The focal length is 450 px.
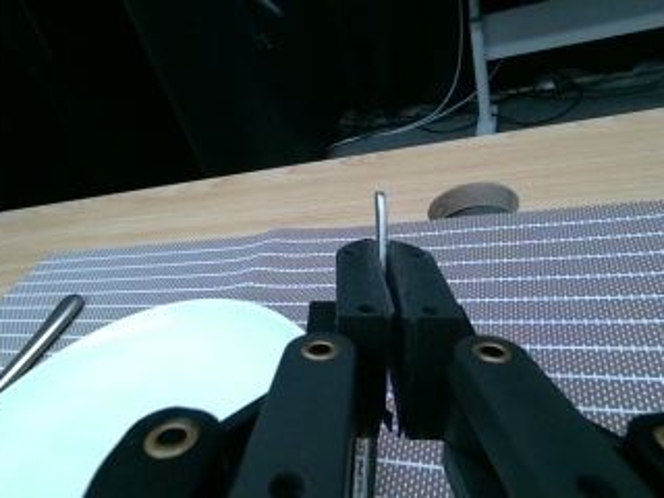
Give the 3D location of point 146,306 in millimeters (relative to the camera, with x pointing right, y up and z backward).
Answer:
(-114, -35, -280)

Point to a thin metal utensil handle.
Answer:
(380,218)

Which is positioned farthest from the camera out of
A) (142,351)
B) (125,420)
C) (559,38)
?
(559,38)

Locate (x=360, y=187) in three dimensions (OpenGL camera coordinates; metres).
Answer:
(0.019, 0.042, -0.311)

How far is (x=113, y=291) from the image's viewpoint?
1.003 ft

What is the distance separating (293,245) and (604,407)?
0.183 meters

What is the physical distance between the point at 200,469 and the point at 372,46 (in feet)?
6.279

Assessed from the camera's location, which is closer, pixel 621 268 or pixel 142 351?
pixel 621 268

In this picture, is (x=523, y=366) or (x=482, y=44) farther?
(x=482, y=44)

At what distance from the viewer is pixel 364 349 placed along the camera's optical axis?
0.078m

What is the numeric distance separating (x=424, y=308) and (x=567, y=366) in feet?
0.373

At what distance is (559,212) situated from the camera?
0.742 ft

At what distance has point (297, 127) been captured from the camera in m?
1.551

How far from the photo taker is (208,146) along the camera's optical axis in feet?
4.481

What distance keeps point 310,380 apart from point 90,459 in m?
0.179

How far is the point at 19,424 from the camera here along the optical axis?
0.709ft

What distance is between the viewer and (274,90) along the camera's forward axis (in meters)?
1.408

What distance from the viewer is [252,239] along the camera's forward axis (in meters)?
0.301
